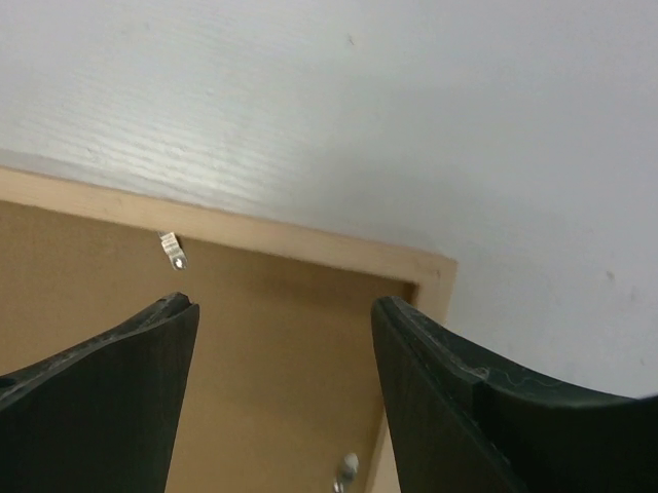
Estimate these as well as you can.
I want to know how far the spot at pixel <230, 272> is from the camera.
approximately 21.8 centimetres

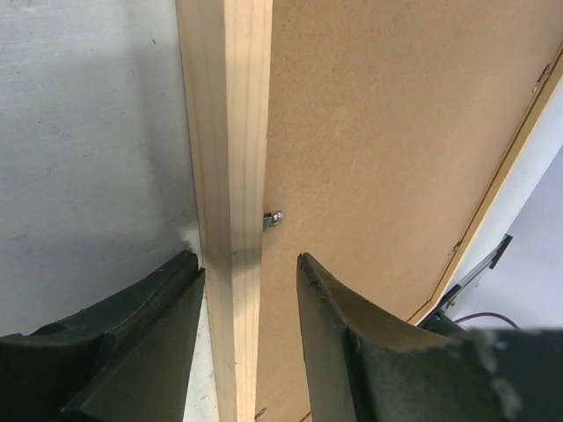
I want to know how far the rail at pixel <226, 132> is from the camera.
approximately 10.4 centimetres

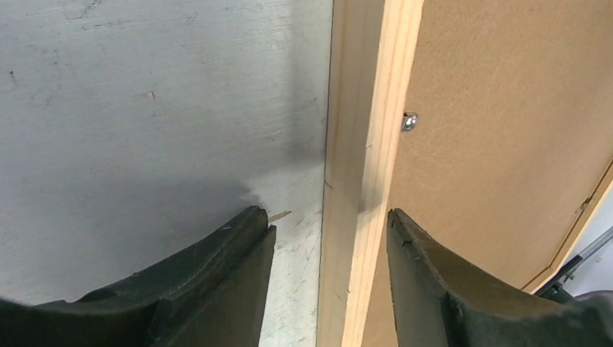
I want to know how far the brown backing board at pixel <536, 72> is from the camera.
approximately 20.4 centimetres

